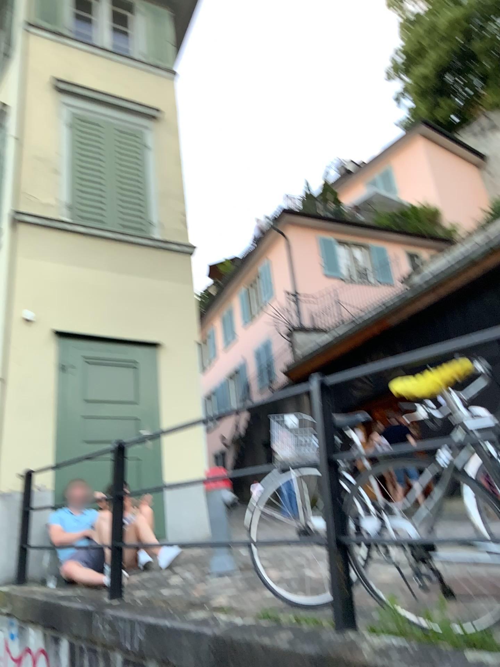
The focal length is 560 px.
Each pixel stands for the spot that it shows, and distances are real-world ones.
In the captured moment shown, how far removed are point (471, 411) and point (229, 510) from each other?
258 cm

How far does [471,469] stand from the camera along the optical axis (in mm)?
1886

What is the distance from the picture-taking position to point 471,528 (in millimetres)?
2623

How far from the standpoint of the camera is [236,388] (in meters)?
2.74

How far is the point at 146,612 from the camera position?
9.10ft

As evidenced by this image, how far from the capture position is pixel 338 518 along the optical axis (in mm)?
2793

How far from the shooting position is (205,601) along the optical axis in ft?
11.7

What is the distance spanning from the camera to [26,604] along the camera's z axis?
12.4 ft

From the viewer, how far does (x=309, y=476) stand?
2.98 m

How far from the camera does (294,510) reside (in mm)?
2971

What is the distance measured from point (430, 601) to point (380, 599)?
74cm

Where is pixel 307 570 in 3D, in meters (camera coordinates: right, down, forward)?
(0.39, 1.62, 3.68)

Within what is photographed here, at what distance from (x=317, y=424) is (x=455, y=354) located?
1.14m

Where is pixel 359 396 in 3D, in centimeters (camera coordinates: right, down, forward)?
(44, 28, 221)

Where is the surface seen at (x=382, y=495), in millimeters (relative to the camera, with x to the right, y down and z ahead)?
(610, 767, 2527)
